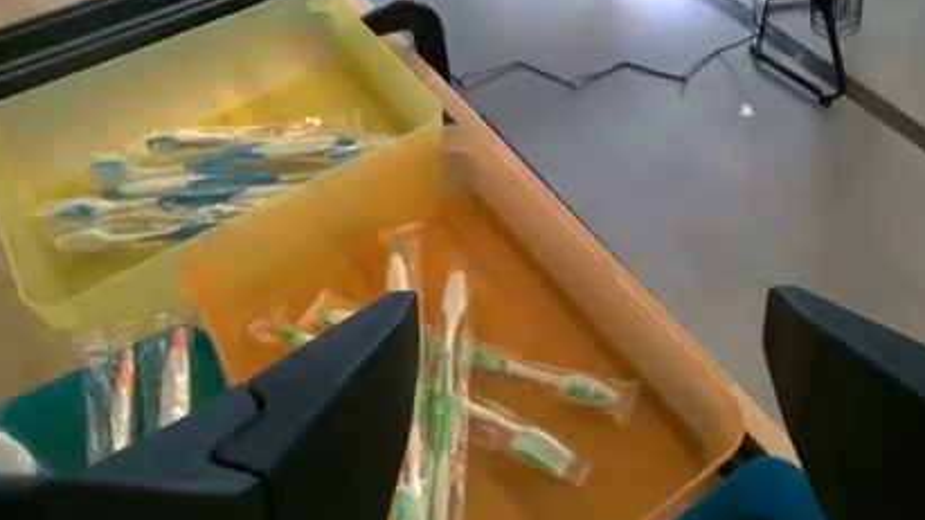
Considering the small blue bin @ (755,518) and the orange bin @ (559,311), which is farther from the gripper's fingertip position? orange bin
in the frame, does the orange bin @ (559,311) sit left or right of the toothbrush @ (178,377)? right
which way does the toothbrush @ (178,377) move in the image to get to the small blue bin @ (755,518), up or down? down
